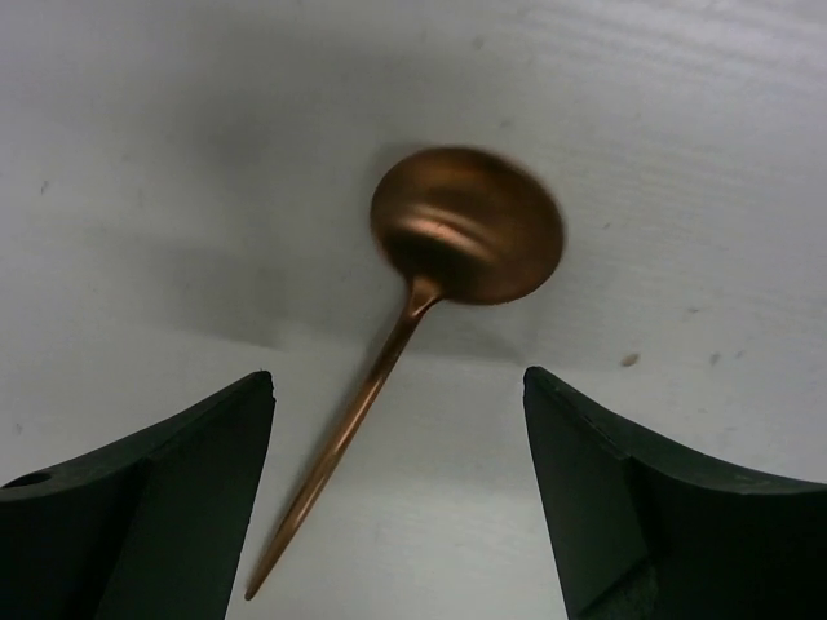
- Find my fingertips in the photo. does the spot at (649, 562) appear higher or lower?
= lower
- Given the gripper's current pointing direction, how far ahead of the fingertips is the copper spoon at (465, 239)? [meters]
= 0.017
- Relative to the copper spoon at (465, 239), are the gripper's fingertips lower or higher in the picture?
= lower
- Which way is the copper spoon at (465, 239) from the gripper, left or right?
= right
